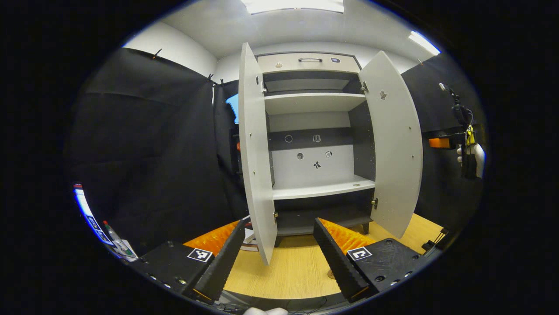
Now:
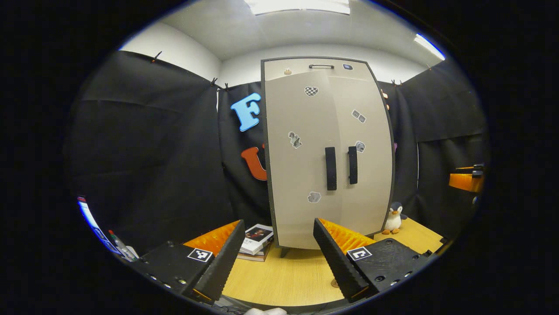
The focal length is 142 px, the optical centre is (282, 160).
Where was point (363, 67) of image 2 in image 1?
[351, 60]
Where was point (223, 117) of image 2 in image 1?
[218, 111]
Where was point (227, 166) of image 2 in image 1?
[222, 158]
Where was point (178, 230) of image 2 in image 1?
[174, 222]
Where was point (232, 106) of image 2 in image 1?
[227, 101]
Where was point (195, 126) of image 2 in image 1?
[191, 119]
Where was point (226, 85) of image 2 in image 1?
[221, 81]
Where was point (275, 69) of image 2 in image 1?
[267, 63]
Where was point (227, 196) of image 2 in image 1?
[222, 188]
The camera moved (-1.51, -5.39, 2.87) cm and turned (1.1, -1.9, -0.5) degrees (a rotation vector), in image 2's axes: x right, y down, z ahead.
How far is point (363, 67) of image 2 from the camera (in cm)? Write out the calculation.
In image 1: (351, 60)
Lens distortion: too large to triangulate
Estimated depth ~ 42.1 cm
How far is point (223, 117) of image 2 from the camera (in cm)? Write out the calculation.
In image 1: (218, 111)
Lens distortion: too large to triangulate
Estimated depth ~ 103.5 cm
